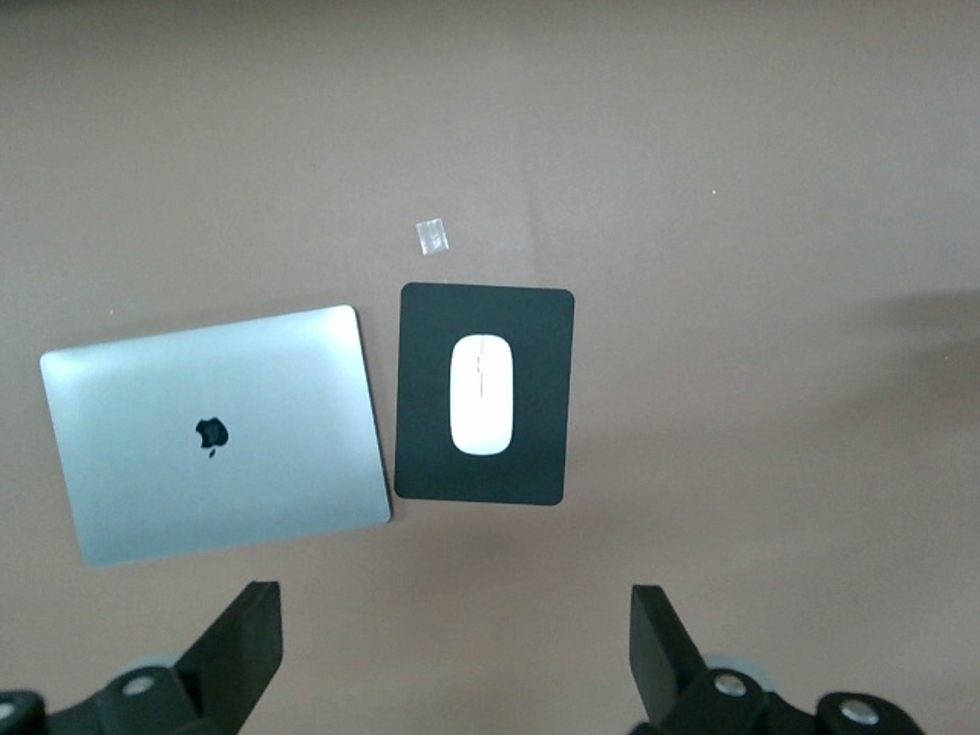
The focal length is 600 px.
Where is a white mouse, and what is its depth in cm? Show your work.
Location: (480, 392)
Endpoints: (481, 336), (481, 455)
Apparent span = 455 - 336 = 119 px
True span ≈ 11.4 cm
Distance = focal length * true span / apparent span = 600 * 11.4 / 119 = 57.5 cm
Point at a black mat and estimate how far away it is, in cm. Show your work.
Location: (529, 322)
Endpoints: (477, 501), (488, 285)
Apparent span = sqrt((488 - 477)^2 + (501 - 285)^2) = 216 px
True span ≈ 20.6 cm
Distance = focal length * true span / apparent span = 600 * 20.6 / 216 = 57.2 cm
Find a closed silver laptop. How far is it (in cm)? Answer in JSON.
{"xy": [213, 431], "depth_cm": 55.9}
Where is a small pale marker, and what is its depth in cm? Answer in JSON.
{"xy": [435, 236], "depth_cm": 55.0}
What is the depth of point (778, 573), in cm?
57.7
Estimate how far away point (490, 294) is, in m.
0.555
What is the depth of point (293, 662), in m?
0.590
